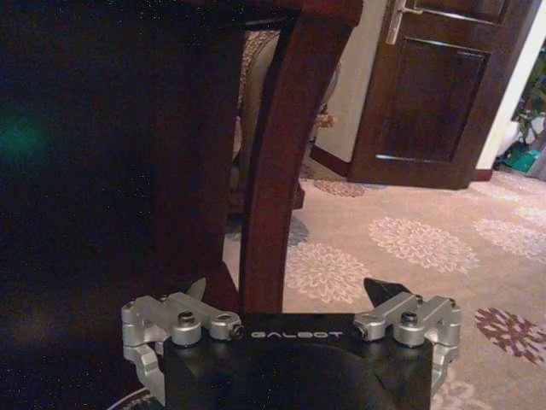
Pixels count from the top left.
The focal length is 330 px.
Give me the depth of pixel (363, 142). A rough figure will do.
Around 1.8 m.
